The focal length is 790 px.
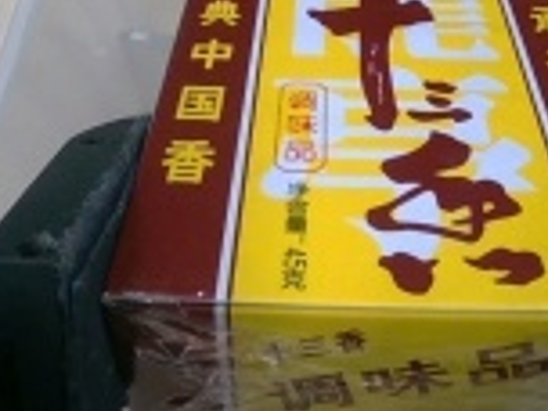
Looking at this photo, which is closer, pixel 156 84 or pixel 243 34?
pixel 243 34

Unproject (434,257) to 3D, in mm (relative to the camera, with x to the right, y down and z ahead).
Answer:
(16, 5, 77)

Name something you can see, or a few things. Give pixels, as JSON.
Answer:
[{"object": "clear plastic tub", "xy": [41, 52]}]

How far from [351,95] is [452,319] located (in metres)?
0.03

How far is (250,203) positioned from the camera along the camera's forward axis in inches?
3.23

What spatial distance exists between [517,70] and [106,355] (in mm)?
60

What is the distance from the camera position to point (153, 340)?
0.08m

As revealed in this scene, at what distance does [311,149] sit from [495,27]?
0.121 ft

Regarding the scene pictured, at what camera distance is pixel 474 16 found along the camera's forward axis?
4.27 inches

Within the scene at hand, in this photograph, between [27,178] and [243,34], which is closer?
[243,34]

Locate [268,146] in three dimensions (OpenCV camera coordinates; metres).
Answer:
(-0.001, -0.007, 0.088)

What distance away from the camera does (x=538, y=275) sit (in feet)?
0.25

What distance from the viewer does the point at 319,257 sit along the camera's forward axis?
77 millimetres

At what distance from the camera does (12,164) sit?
0.16m

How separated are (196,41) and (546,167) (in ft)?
0.15

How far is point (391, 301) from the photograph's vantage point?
7.3cm

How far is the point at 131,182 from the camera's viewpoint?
85 mm

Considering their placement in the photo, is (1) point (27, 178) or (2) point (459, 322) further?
(1) point (27, 178)
